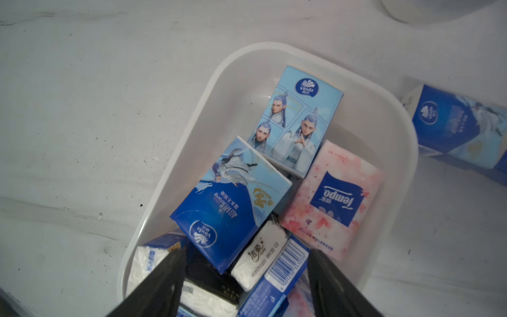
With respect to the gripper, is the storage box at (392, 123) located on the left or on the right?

right

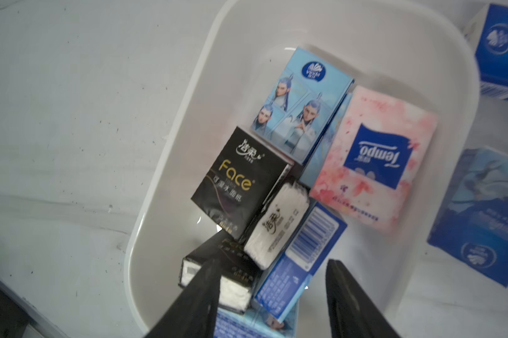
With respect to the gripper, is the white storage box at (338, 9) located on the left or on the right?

right

